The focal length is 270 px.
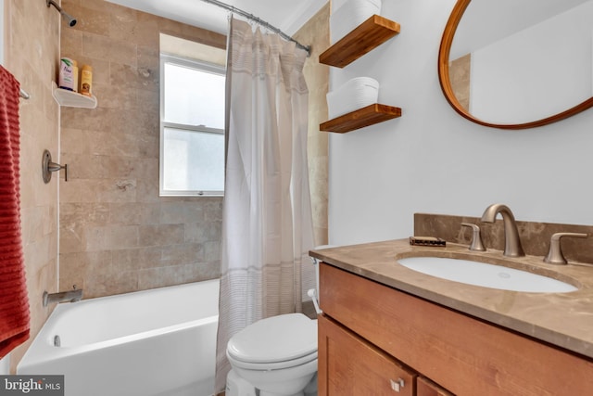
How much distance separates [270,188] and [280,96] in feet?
1.94

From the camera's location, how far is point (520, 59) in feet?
2.94

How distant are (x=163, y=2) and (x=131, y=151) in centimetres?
109

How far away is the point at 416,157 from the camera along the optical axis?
4.02ft

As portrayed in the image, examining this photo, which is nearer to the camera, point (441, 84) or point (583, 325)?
point (583, 325)

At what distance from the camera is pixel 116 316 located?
75.4 inches

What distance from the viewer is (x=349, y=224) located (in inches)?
64.5

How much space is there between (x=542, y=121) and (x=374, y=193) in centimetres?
74

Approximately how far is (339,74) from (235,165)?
88 cm

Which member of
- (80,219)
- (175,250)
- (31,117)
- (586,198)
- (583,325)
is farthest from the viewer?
(175,250)

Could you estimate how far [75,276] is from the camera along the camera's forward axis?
187 cm

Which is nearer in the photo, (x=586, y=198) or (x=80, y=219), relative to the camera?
(x=586, y=198)

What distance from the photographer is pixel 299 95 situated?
1.83 m

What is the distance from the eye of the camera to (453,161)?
1.08 metres

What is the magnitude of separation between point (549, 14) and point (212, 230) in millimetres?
2301

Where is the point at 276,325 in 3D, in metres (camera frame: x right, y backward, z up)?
(-0.10, -1.35, -0.63)

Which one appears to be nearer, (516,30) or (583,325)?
(583,325)

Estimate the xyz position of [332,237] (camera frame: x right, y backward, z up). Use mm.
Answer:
(236, -1806, -263)

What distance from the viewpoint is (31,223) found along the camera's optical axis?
1.32m

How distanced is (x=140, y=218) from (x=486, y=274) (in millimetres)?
2161

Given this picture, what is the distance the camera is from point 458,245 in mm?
1028

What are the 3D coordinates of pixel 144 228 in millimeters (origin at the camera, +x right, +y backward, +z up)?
(-1166, -2088, -234)

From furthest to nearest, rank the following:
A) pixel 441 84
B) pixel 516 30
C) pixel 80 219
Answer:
1. pixel 80 219
2. pixel 441 84
3. pixel 516 30
